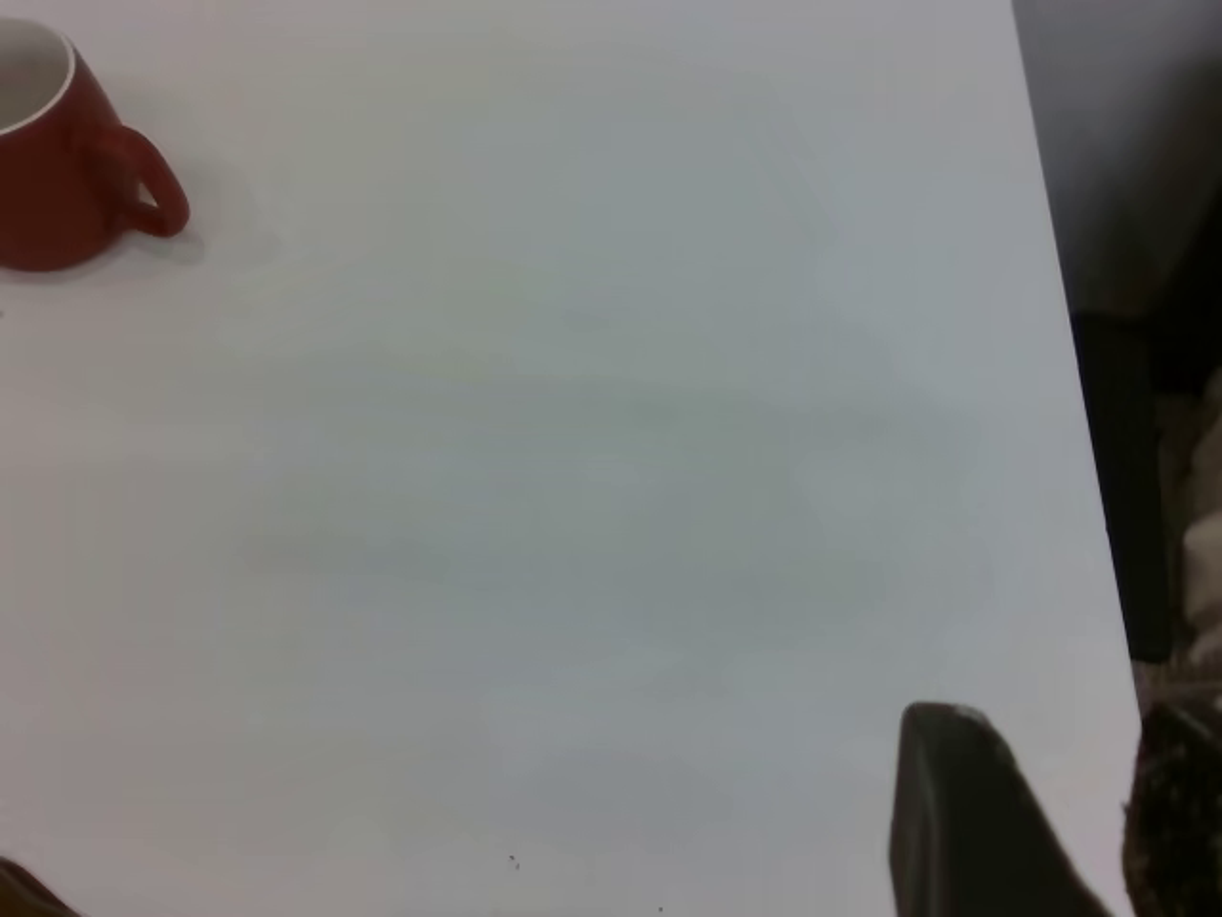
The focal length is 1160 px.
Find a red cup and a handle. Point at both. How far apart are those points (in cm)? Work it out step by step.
Red cup: pixel (73, 167), depth: about 49.7 cm
Handle: pixel (121, 144), depth: about 49.5 cm
Offset across the image: about 2.3 cm
Depth offset = 49.7 - 49.5 = 0.2 cm
Distance = sqrt(offset across the image^2 + depth offset^2) = sqrt(2.3^2 + 0.2^2) = 2.3 cm
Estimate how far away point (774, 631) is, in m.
0.476
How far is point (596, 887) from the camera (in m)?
0.426
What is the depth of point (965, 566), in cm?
49.4
